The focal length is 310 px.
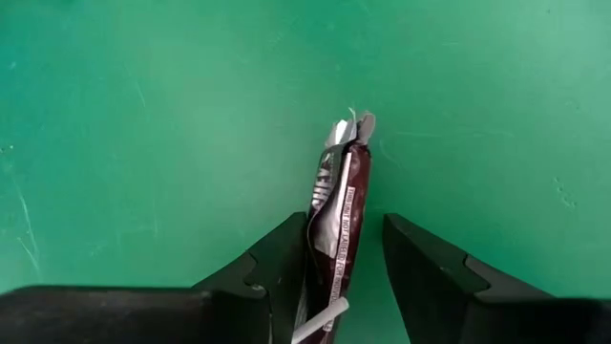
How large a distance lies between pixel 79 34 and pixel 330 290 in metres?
0.138

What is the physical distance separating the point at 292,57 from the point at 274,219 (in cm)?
5.8

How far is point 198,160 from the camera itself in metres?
0.113

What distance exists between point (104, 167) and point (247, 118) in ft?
0.194

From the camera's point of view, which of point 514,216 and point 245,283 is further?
point 514,216

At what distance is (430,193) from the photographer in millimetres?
102

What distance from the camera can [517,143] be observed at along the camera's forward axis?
0.099 meters

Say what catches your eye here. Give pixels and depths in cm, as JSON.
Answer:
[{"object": "dark brown wrapped candy", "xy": [341, 196], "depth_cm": 9.1}]

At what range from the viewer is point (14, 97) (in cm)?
12.5

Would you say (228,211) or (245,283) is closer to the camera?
(245,283)

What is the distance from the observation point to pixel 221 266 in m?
0.109

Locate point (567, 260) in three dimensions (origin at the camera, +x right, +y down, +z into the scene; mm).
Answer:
(81, 26, 95)

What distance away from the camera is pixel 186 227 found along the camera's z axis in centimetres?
11.1

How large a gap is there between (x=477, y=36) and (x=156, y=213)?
0.424ft

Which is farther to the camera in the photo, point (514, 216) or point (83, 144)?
point (83, 144)

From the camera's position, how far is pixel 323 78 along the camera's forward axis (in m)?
0.109

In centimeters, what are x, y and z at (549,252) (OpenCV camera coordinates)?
(7.6, 2.4, 9.6)

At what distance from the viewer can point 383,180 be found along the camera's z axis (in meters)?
0.104
